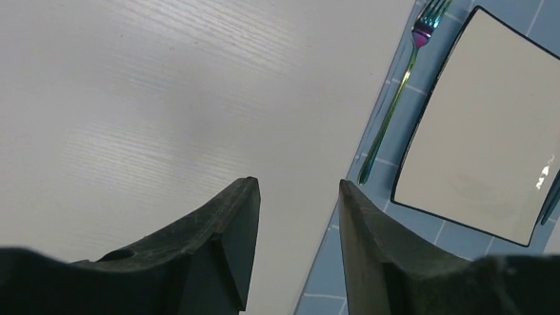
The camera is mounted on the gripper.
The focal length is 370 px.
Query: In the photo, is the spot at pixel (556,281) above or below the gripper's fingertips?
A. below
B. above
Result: A
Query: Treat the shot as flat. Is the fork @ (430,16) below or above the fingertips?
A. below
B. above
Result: B
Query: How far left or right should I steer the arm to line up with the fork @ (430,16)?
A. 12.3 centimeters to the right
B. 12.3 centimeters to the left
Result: A
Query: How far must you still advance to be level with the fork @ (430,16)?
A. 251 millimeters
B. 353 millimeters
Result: A
